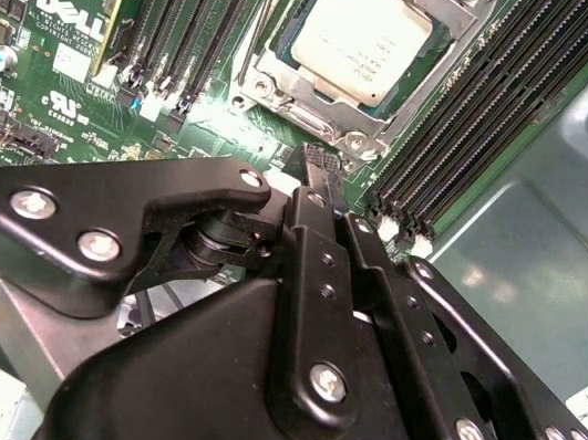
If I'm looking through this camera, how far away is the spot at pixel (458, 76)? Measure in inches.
7
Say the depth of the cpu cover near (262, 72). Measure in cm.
17
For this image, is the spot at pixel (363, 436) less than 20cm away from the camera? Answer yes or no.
Yes
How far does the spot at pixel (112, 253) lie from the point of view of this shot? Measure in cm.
7
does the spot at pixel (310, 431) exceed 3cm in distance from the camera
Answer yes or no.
Yes
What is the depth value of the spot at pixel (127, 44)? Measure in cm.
17
